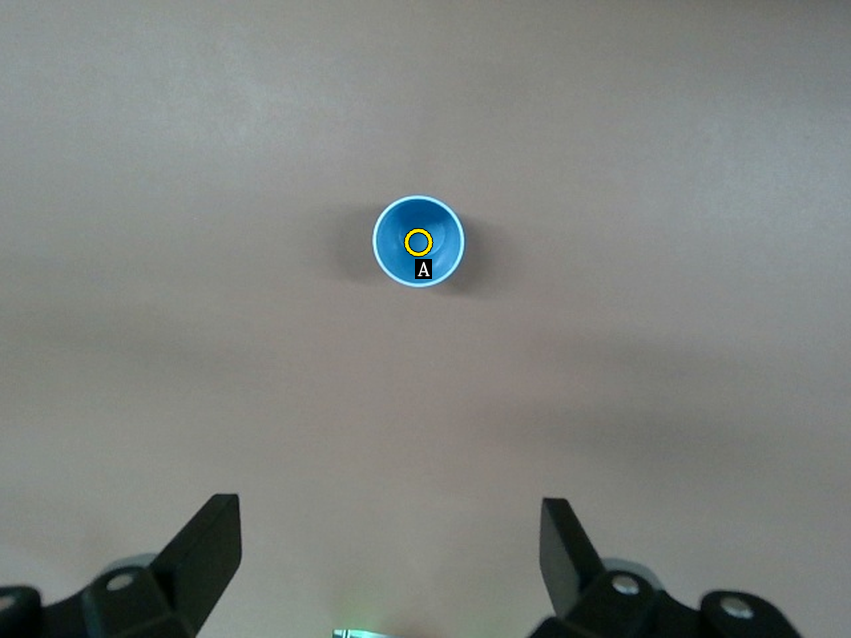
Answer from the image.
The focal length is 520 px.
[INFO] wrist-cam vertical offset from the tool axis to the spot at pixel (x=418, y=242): Up 9.8 cm.
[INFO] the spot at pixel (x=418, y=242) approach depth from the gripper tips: 39.6 cm.
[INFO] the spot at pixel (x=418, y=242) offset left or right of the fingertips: Right 0.3 cm.
